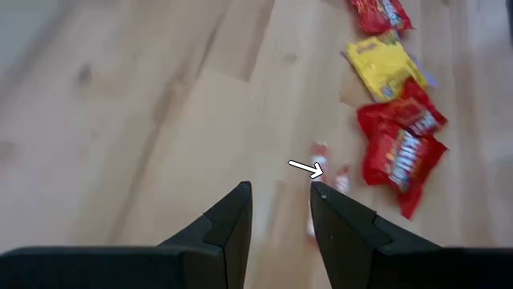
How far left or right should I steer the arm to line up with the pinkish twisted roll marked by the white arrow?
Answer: right by 3.9 centimeters
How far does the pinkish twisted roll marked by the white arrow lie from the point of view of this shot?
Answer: 21.1 centimeters
